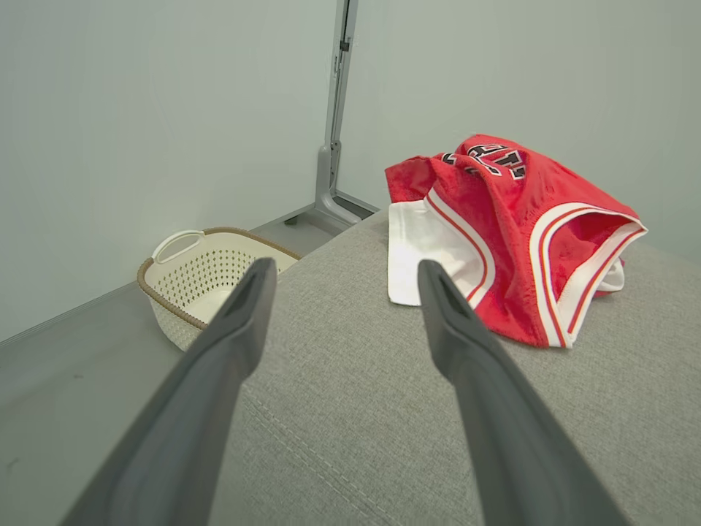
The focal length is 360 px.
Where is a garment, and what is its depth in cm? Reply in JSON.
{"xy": [526, 232], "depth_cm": 29.8}
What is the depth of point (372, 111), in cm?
96.9
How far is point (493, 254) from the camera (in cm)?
30.2
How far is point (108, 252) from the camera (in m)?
0.624
